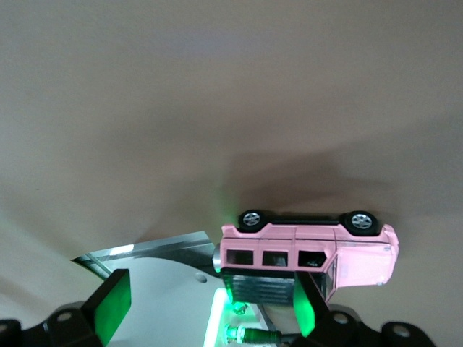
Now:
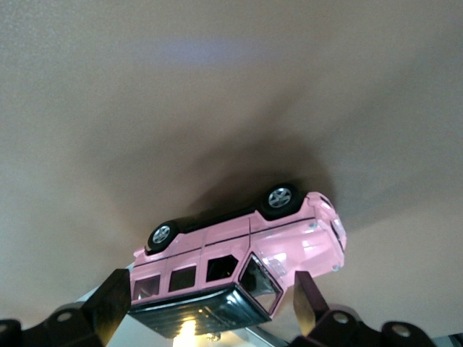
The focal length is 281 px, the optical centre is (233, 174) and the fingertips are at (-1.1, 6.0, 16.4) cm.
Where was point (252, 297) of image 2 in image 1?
[324, 286]
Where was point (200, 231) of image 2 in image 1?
[289, 226]
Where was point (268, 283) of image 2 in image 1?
[331, 280]
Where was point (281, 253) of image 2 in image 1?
[353, 261]
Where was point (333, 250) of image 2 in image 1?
[388, 270]
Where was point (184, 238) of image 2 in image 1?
[274, 227]
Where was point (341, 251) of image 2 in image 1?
[391, 272]
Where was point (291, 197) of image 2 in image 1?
[372, 224]
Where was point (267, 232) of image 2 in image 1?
[351, 243]
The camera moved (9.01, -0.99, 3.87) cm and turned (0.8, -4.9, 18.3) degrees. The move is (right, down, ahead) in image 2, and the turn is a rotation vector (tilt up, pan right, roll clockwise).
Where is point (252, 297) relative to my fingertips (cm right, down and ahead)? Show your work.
In image 1: (324, 286)
Lens distortion: small
Corrected for the turn = (324, 286) rotated by (-0.8, 4.9, -18.3) degrees = (385, 255)
Shift in x = 385 - 252 = 133 px
Pixels from centre = 385 - 233 = 152 px
Depth = (focal length * move right - pixels from centre * move ahead) / shift = (281 * 9.01 - 152 * 3.87) / 133 = (2531.81 - 588.24) / 133 = 1943.57 / 133 = 14.6 cm
Right of the camera = (x - centre x) * depth / focal length = (252 - 233) * 14.6 / 281 = 1.0 cm
Down from the camera = (y - centre y) * depth / focal length = (297 - 174) * 14.6 / 281 = 6.4 cm
From the fingertips = (right, down, depth) - fingertips = (1.0, 6.4, 14.6) - (-1.1, 6.0, 16.4) = (2.1, 0.4, -1.8) cm
Is that point where the fingertips would close? maybe
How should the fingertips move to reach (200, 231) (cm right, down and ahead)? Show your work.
In image 1: (289, 226)
Lens distortion: small
Corrected for the turn = (289, 226) rotated by (-0.8, 4.9, -18.3) degrees = (329, 207)
Shift in x = 329 - 200 = 129 px
Pixels from centre = 329 - 233 = 96 px
Depth = (focal length * move right - pixels from centre * move ahead) / shift = (281 * 9.01 - 96 * 3.87) / 129 = (2531.81 - 371.52) / 129 = 2160.29 / 129 = 16.7 cm
Right of the camera = (x - centre x) * depth / focal length = (200 - 233) * 16.7 / 281 = -2.0 cm
Down from the camera = (y - centre y) * depth / focal length = (231 - 174) * 16.7 / 281 = 3.4 cm
From the fingertips = (right, down, depth) - fingertips = (-2.0, 3.4, 16.7) - (-1.1, 6.0, 16.4) = (-0.9, -2.6, 0.3) cm
Is that point where the fingertips would close? no
